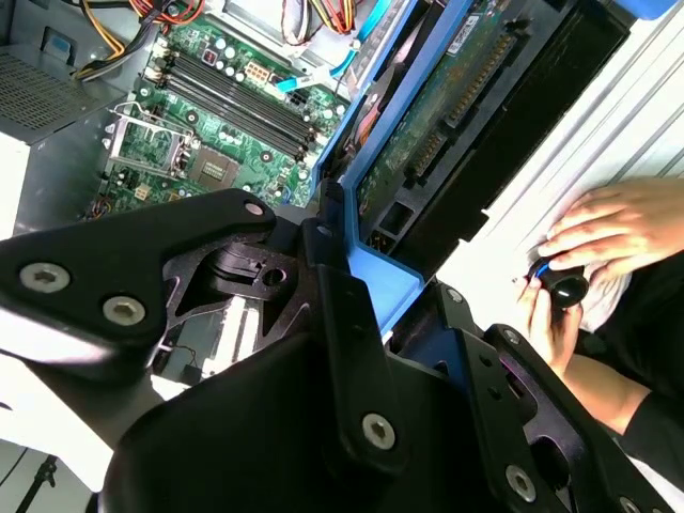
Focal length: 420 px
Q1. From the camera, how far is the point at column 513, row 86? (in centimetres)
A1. ~10.3 centimetres

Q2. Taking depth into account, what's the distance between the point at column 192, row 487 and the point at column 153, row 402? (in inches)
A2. ~0.8 inches

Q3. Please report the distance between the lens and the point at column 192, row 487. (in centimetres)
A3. ~5.3 centimetres

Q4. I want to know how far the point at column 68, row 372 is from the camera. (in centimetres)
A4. ~6.4 centimetres

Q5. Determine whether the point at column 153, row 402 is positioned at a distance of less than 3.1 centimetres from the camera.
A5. Nope

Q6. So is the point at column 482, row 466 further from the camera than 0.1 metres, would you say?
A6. Nope

